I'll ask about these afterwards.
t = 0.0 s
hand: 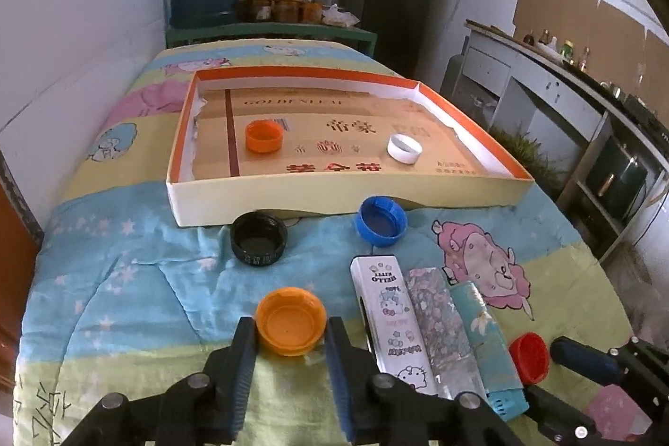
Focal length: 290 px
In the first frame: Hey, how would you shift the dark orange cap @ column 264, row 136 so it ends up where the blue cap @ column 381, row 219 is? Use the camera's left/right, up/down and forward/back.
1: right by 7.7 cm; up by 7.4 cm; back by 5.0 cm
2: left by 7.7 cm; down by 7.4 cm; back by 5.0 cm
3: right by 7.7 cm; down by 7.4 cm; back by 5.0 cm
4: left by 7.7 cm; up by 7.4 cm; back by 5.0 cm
3

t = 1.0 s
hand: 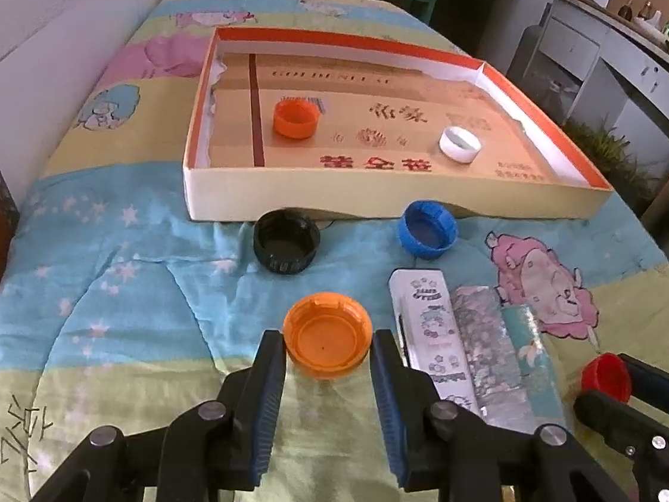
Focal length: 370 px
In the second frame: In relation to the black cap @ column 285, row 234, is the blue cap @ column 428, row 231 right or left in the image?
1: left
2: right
2

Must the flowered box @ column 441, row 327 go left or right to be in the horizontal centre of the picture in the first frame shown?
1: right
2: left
2

